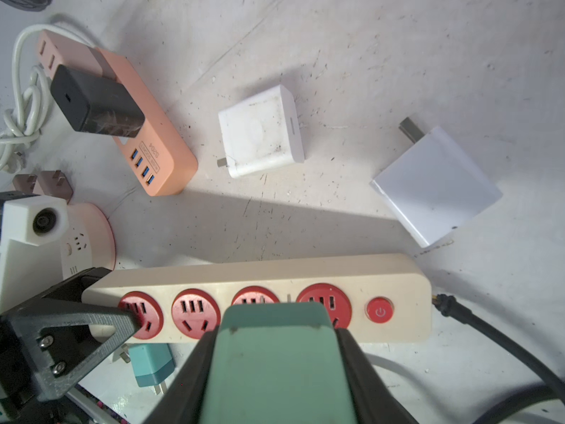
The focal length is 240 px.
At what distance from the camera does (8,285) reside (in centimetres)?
17.3

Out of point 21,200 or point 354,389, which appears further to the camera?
point 21,200

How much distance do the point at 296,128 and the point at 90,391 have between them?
19.49 inches

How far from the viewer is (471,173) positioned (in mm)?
140

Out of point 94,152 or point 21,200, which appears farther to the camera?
point 94,152

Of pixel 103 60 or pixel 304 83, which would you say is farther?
pixel 103 60

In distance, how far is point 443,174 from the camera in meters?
0.145

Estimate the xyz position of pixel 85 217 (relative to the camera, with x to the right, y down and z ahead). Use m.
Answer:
(-0.249, 0.007, 0.292)

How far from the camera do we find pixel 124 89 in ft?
0.732

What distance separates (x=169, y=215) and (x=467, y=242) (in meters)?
0.273

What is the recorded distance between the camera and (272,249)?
22.3 cm

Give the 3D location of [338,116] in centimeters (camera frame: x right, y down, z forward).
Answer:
(4.3, -7.0, 18.7)

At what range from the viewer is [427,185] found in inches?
5.86

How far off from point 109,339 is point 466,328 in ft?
0.845

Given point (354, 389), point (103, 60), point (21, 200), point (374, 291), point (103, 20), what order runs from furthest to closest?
point (103, 20)
point (103, 60)
point (21, 200)
point (374, 291)
point (354, 389)

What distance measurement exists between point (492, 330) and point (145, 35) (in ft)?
1.260

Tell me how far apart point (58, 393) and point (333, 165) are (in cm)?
26.4

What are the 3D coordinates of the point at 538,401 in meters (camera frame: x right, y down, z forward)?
(0.159, 0.110, 0.158)

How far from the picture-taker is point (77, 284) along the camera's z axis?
200 millimetres

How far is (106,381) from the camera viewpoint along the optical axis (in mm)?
358

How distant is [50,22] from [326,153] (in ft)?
1.401

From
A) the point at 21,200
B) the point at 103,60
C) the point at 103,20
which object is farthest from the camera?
the point at 103,20

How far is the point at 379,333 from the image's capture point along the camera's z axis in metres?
0.144
